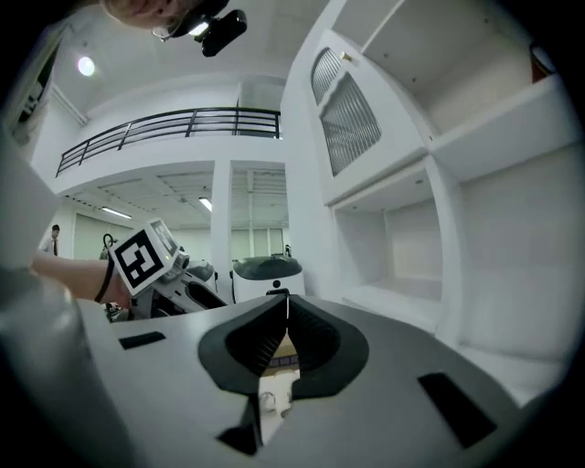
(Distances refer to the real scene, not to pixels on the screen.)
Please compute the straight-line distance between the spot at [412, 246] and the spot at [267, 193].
334 cm
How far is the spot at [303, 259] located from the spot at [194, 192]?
318 cm
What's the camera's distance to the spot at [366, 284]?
39 cm
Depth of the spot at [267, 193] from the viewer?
340 cm
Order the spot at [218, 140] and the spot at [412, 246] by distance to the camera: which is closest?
the spot at [412, 246]
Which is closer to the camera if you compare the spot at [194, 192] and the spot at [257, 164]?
the spot at [257, 164]
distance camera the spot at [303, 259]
135 cm
